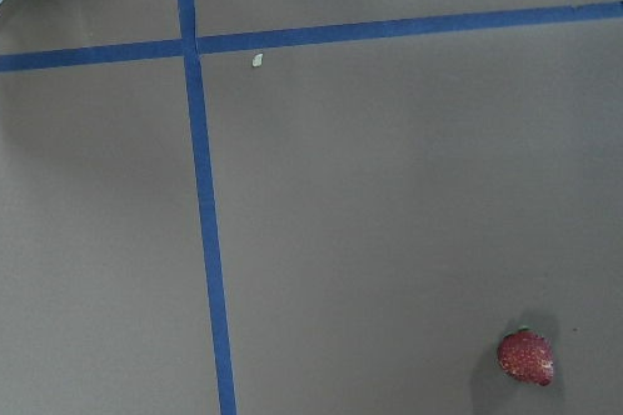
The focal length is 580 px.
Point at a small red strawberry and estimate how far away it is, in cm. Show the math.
Location: (524, 351)
Edges: (516, 379), (540, 335)
Span in the image = sqrt((540 - 516)^2 + (379 - 335)^2) = 50 px
Physical span: about 3.0 cm
Distance = focal length * physical span / span in the image = 580 * 3.0 / 50 = 34.8 cm
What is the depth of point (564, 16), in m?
0.352
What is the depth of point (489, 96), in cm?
35.4
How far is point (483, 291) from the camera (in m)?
0.363
